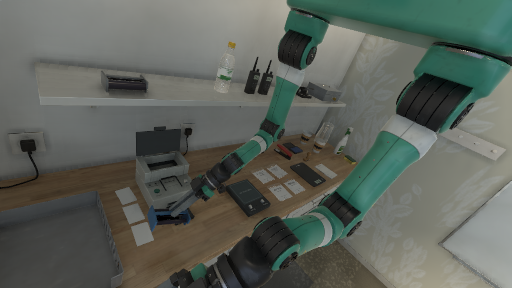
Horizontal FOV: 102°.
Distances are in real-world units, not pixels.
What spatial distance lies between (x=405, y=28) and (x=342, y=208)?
0.373 meters

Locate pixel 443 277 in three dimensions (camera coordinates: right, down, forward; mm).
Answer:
(1487, 1059, 1667)

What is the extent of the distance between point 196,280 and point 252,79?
92.0 cm

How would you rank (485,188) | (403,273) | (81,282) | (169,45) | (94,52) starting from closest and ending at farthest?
(81,282) → (94,52) → (169,45) → (485,188) → (403,273)

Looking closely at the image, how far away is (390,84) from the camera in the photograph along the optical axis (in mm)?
1762

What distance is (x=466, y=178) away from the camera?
150.5cm

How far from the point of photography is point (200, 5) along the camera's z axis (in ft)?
2.841

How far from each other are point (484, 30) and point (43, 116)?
45.80 inches

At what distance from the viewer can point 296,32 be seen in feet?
2.099

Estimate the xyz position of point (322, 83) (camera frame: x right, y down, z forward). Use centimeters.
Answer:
(58.0, -52.8, 183.4)

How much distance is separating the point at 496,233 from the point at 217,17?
86.67 inches

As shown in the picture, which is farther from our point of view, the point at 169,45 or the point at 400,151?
the point at 169,45

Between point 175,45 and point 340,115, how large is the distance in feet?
5.552

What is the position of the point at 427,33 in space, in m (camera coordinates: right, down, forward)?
(0.297, -0.191, 0.364)

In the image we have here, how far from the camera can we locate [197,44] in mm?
946

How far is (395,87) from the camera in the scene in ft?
5.709

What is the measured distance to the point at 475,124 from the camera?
144.1 cm

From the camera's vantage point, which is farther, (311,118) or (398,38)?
(311,118)

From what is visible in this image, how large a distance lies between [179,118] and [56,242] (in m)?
0.662

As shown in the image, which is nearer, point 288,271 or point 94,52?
point 94,52

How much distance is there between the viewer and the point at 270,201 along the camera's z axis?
1.106m

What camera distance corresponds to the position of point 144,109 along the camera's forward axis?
952 millimetres

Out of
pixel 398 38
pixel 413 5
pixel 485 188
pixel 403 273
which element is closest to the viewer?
pixel 413 5
